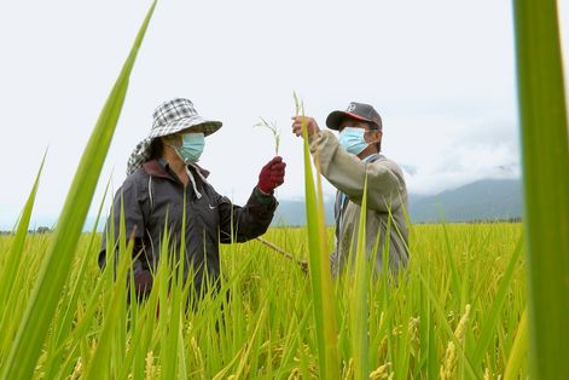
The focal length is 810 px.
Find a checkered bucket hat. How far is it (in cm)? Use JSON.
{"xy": [169, 125], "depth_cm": 346.3}
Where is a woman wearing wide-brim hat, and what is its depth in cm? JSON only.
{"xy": [179, 188], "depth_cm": 358.5}
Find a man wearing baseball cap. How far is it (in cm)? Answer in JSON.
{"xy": [350, 183], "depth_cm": 329.2}
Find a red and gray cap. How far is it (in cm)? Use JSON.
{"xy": [354, 114], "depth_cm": 369.0}
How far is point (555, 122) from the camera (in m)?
1.184
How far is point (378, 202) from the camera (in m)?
3.381
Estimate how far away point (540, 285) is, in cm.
118.7
